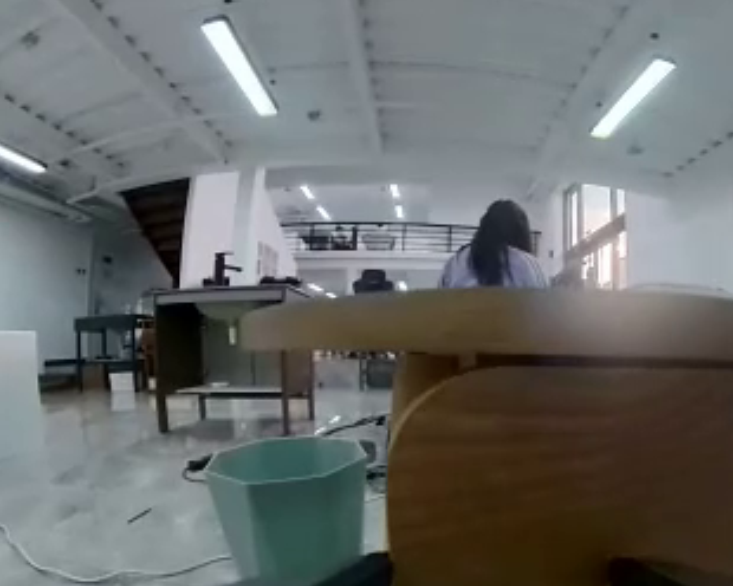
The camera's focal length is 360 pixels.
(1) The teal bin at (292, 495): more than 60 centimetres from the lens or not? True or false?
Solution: false
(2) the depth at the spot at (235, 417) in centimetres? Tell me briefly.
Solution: Roughly 238 centimetres.
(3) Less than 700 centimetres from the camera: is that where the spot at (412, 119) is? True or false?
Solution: true
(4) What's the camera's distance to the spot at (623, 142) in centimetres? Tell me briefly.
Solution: 343 centimetres or so.
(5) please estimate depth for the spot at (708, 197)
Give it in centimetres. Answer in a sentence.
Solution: The depth is 307 centimetres.
